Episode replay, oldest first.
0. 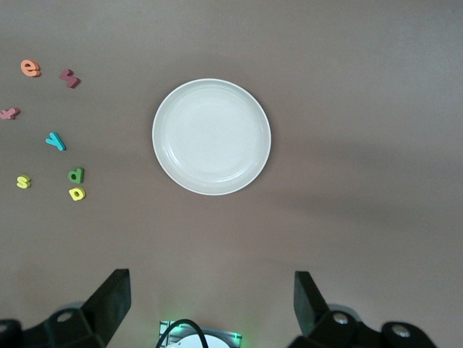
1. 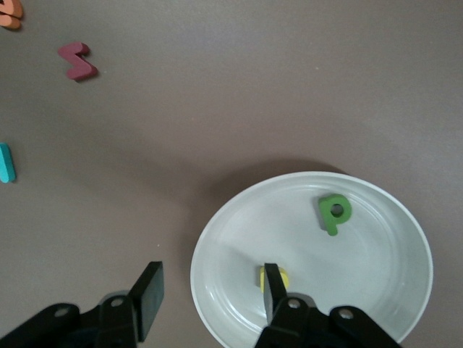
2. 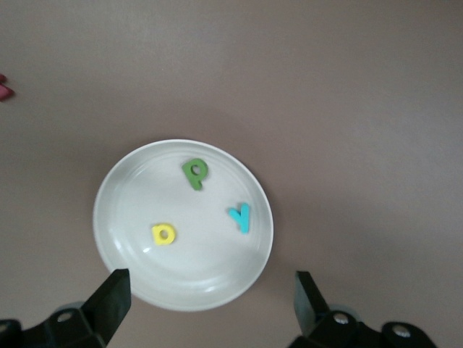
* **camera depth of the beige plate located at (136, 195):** 32.2cm
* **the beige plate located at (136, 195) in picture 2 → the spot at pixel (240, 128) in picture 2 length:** 14.1cm
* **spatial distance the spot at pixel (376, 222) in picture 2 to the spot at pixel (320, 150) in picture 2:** 10.7cm
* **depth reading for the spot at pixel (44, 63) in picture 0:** 46.4cm
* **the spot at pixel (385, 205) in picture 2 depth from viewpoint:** 31.4cm
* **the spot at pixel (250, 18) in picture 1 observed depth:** 20.8cm
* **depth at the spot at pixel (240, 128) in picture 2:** 30.7cm
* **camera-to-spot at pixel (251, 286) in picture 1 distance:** 26.2cm
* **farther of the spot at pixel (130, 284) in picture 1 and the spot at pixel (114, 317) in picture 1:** The spot at pixel (130, 284) in picture 1
